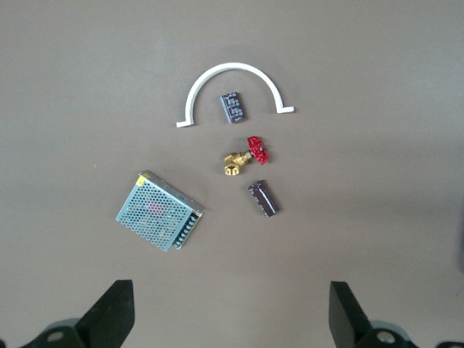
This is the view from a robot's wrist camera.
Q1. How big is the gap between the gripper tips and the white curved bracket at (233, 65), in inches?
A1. 17.5 inches

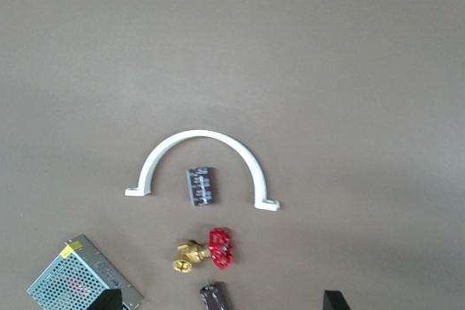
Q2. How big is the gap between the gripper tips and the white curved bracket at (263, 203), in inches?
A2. 10.2 inches

